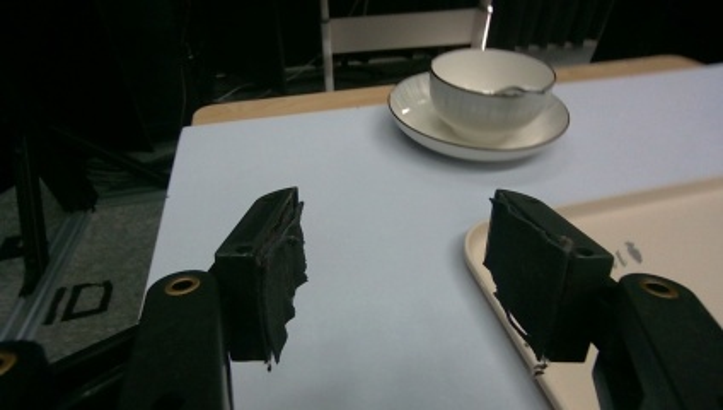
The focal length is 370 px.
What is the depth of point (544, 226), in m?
0.08
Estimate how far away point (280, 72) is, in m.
1.65
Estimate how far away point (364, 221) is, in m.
0.29
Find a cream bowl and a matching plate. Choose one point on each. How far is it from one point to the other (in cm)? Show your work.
Cream bowl: pixel (490, 84), depth ~ 39.3 cm
Matching plate: pixel (551, 130), depth ~ 35.4 cm
Gap across the image ~ 7.3 cm
Depth gap = 39.3 - 35.4 = 3.9 cm
Straight-line distance = sqrt(gap across the image**2 + depth gap**2) = sqrt(7.3**2 + 3.9**2) = 8.3 cm
